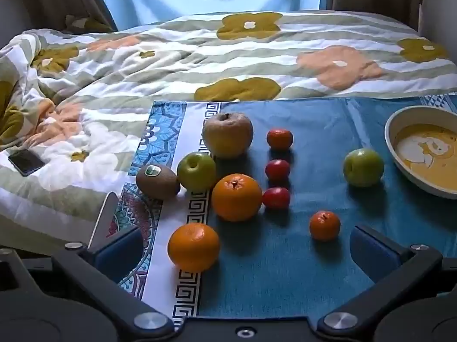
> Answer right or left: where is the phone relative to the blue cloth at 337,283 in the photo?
left
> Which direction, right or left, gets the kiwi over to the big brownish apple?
right
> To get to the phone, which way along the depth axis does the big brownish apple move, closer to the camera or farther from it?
farther
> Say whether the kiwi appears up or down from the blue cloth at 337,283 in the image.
up
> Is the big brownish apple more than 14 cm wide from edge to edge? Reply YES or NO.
NO
